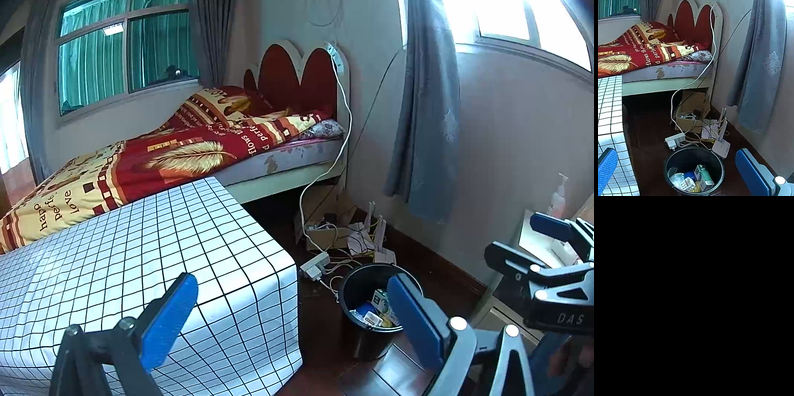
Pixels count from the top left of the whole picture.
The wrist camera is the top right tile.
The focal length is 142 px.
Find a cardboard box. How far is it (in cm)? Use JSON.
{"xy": [691, 120], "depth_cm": 101.1}
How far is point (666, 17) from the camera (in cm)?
194.3
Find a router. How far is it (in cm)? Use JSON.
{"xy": [720, 145], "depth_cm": 88.5}
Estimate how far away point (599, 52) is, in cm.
106.7
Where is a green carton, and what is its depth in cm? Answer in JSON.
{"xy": [704, 178], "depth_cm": 54.6}
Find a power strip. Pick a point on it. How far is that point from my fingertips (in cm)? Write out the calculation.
Where the fingertips would meet: pixel (677, 147), depth: about 12.9 cm
Power strip: pixel (674, 139), depth: about 91.2 cm
Ahead = object depth - fingertip depth = 91.2 - 12.9 = 78.3 cm
Right of the fingertips: about -0.7 cm
Down from the fingertips: about 16.7 cm
Straight-line distance = sqrt(ahead^2 + right^2 + down^2) = sqrt(78.3^2 + (-0.7)^2 + 16.7^2) = 80.1 cm
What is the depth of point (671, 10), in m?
1.875
